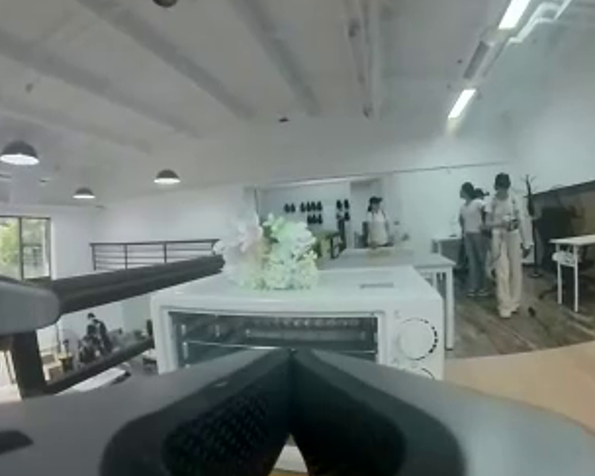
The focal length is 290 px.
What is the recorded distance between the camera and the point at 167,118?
17.665ft

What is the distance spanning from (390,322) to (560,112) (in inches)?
190.99

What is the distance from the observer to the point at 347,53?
12.139 ft

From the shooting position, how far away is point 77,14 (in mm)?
2429

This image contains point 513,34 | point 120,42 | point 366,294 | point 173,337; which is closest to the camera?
point 366,294

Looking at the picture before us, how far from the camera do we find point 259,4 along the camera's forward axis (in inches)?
107.41

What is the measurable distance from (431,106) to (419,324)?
19.543 feet

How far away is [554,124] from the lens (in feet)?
10.787

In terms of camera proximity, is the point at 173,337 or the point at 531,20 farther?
the point at 531,20

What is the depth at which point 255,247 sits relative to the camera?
0.437 metres

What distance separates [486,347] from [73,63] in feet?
20.327

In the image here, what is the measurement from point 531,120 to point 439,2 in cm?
275.3

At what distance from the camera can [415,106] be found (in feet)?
16.973

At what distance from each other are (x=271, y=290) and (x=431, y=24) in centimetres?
392.8

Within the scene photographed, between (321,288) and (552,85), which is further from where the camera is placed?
(552,85)

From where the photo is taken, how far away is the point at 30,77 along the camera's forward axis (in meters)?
3.238

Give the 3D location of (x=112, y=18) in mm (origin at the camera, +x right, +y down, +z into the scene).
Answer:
(-2206, -2531, 2577)

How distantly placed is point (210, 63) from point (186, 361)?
463.1 centimetres

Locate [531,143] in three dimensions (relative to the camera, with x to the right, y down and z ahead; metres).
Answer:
(3.911, -1.472, 4.009)

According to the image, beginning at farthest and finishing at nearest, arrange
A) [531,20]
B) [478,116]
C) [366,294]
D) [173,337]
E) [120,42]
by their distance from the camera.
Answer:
[478,116] → [120,42] → [531,20] → [173,337] → [366,294]

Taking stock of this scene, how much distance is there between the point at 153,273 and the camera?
89.4cm

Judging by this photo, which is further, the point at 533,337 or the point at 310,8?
the point at 310,8

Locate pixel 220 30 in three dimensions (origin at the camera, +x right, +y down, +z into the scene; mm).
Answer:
(-997, -2627, 3160)
